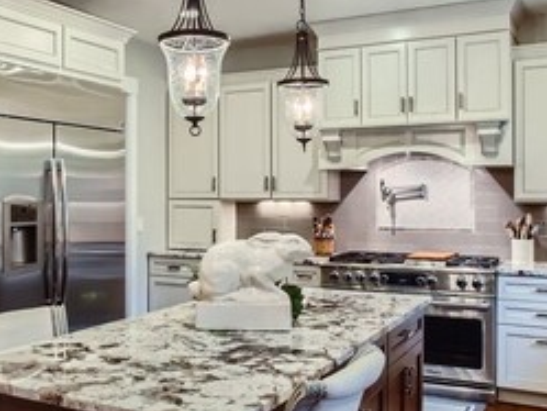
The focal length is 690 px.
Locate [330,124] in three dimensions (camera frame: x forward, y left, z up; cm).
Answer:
(525, -41, 62)

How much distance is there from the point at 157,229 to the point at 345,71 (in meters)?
2.10

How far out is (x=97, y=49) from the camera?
14.2ft

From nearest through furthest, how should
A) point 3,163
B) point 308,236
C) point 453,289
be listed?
point 3,163, point 453,289, point 308,236

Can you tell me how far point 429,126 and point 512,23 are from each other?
87 centimetres

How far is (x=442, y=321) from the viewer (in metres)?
4.78

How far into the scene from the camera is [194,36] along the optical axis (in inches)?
91.8

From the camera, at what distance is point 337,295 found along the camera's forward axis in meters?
3.26

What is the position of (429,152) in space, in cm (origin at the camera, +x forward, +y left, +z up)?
(513, -111, 39)

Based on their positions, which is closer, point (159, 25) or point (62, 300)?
point (62, 300)

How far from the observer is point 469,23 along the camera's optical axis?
484cm

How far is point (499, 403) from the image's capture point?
15.6 ft

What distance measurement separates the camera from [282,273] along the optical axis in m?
2.47

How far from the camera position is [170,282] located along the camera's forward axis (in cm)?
573

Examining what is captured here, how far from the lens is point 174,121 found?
6013 millimetres

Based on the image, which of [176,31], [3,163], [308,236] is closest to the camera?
[176,31]

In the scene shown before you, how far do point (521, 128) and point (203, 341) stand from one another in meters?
3.41

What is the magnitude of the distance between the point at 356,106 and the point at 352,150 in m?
0.36

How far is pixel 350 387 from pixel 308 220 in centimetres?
421

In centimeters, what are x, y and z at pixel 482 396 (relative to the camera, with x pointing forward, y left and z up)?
(473, -136, -127)

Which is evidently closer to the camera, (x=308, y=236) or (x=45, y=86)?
(x=45, y=86)

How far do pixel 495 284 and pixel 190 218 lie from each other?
256cm

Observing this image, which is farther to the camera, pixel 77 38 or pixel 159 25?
pixel 159 25
